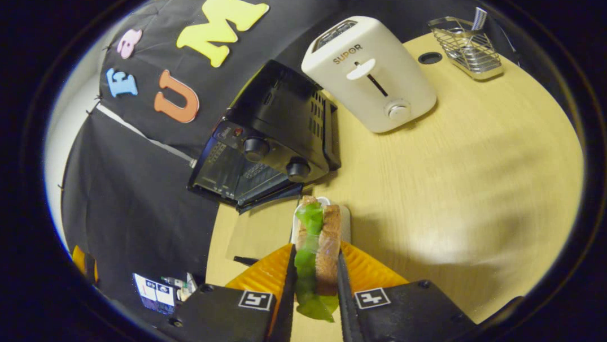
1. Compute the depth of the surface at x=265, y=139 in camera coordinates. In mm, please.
The surface at x=265, y=139 sits about 208mm away.
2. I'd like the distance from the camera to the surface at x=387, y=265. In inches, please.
Somewhere near 5.8in.
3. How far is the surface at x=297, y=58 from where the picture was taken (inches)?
Approximately 18.4in.
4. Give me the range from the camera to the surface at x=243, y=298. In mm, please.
Depth: 61mm.
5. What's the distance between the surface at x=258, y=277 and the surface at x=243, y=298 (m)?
Just about 0.027m.
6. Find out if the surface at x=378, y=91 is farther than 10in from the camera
No
